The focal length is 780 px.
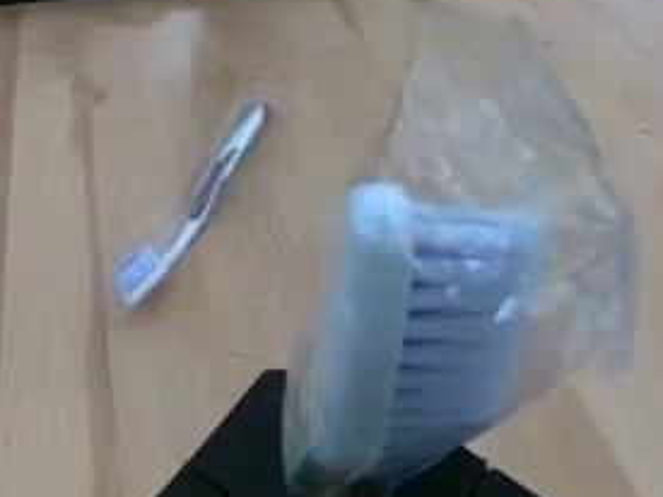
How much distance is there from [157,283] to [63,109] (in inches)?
6.81

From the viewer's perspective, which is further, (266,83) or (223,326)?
(266,83)

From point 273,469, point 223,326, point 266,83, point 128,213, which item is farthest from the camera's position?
point 266,83

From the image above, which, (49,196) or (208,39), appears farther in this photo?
(208,39)

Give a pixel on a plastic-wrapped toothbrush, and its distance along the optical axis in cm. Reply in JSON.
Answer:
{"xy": [406, 322], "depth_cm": 7.3}

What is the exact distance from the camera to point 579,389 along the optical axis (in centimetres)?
33.5

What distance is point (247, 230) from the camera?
1.298 feet

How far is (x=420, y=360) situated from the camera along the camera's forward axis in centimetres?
7.4

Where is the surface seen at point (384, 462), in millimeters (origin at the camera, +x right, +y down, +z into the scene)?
(5, 20, 74)

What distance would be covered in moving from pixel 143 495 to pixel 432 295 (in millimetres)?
239

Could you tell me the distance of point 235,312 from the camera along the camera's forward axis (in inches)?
13.91

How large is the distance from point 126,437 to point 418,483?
0.815 ft

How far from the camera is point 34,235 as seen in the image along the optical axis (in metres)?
0.383

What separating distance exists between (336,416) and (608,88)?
0.491m

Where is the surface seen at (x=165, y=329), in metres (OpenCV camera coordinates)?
(-0.075, 0.036, 0.343)

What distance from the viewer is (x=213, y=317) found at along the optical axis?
13.78 inches

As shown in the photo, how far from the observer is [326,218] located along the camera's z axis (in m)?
0.406

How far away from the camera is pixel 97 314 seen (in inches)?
13.63
